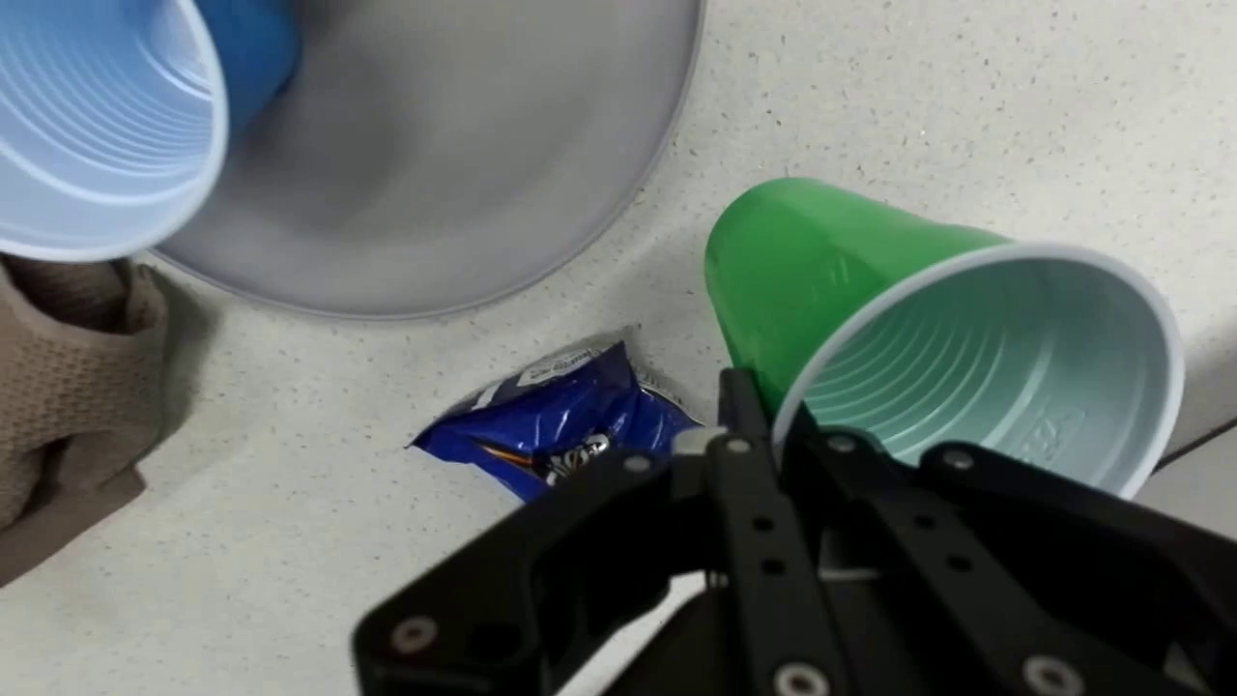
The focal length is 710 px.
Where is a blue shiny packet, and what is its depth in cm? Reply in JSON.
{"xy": [571, 425], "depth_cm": 31.9}
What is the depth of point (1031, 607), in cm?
7.9
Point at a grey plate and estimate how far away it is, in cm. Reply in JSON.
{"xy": [435, 192], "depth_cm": 30.1}
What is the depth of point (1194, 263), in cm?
36.8
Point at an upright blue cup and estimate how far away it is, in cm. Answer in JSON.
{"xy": [105, 127], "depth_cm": 21.4}
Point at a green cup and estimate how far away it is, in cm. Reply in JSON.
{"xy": [821, 262], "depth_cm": 15.8}
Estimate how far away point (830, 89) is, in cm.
30.4
